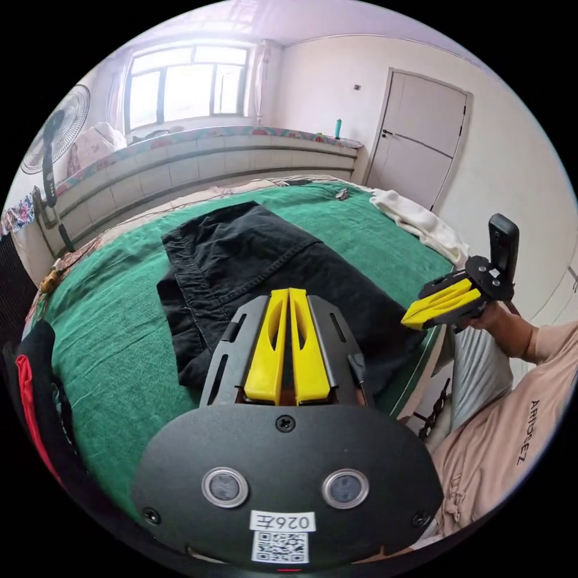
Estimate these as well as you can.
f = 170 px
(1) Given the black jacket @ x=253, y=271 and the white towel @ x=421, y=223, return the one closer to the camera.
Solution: The black jacket
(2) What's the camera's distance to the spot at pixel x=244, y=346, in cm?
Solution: 7.8 centimetres
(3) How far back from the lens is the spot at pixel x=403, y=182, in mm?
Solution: 1628 millimetres
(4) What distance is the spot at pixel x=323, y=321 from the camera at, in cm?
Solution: 9.4 centimetres
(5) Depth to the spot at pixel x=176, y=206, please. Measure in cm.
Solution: 52.9 centimetres
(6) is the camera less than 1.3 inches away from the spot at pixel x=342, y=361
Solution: No
